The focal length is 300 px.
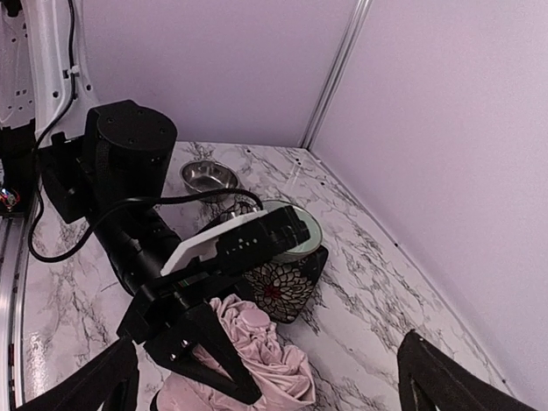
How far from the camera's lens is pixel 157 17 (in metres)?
0.548

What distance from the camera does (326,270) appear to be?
0.520m

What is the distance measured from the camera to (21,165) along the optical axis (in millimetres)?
383

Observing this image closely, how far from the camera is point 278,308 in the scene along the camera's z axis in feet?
1.316

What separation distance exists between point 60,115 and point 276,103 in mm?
712

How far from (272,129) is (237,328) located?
0.784m

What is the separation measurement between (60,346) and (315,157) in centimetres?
83.0

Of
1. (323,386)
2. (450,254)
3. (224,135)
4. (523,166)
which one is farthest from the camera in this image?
(224,135)

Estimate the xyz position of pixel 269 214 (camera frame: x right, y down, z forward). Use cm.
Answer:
(-0.2, 0.5, 16.2)

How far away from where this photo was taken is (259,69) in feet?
2.476

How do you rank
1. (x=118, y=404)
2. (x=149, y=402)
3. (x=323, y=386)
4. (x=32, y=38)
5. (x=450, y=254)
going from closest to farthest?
(x=118, y=404), (x=32, y=38), (x=149, y=402), (x=323, y=386), (x=450, y=254)

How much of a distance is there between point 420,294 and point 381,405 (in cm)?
27.7

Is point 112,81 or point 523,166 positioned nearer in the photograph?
point 523,166

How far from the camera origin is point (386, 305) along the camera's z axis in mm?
494

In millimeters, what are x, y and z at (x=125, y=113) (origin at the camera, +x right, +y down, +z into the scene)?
(-105, -65, 190)

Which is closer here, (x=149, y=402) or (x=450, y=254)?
(x=149, y=402)

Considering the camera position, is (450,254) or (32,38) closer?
(32,38)

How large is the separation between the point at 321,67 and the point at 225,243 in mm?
814

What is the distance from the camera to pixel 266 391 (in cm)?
17.2

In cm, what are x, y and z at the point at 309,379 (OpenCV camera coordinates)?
(2.4, 11.7, 17.9)

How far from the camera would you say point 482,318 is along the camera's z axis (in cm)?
49.6

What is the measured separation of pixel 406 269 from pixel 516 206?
269 millimetres

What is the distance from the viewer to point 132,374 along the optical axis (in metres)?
0.082
